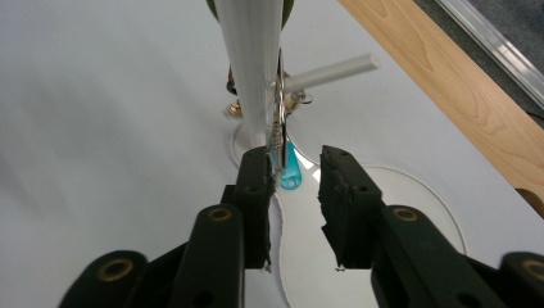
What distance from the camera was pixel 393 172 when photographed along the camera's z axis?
26.4cm

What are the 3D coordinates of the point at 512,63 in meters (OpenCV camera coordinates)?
(0.860, -0.322, 0.989)

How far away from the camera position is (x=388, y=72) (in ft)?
0.97

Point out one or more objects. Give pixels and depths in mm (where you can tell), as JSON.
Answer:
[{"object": "side peg", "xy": [327, 71], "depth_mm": 124}, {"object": "blue drop pendant", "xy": [289, 173]}, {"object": "thin chain", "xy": [279, 116]}, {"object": "tall post", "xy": [249, 66], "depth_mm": 93}]

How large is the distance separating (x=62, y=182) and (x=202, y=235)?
10.97 inches

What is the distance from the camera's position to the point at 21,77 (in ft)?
0.95

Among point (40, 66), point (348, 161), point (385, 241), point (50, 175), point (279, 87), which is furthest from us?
point (40, 66)

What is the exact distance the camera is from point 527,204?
26.8cm

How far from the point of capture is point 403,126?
11.13 inches

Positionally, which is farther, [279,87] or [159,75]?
[159,75]

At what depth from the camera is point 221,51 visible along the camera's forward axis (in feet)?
0.97

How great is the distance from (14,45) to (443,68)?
1.547ft

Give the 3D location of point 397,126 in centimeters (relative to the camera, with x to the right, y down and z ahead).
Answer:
(12.8, -2.8, 28.3)

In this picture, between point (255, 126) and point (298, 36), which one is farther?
point (298, 36)

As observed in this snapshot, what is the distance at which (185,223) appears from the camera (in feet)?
0.86

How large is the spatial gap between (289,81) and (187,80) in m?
0.19

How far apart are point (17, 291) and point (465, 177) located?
43.3cm

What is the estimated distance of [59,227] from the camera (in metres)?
0.26
